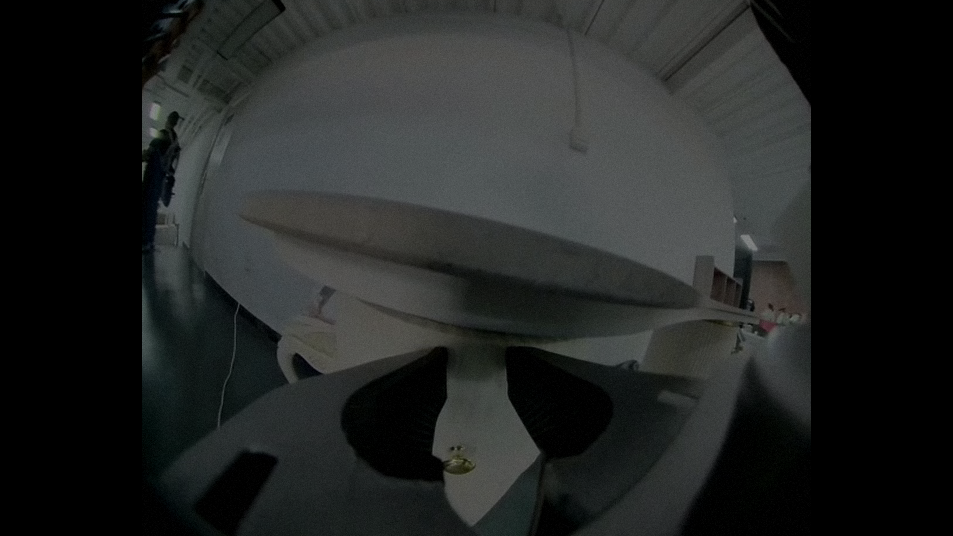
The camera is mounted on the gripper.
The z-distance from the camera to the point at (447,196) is 617 mm.
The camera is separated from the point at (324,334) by 419 mm.
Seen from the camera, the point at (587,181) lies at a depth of 621 mm.
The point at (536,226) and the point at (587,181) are 321 mm apart.
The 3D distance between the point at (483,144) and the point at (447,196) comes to 257 mm.
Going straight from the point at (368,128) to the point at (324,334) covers 838 mm.
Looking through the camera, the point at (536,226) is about 627 mm away.
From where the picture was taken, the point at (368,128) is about 587 mm away.
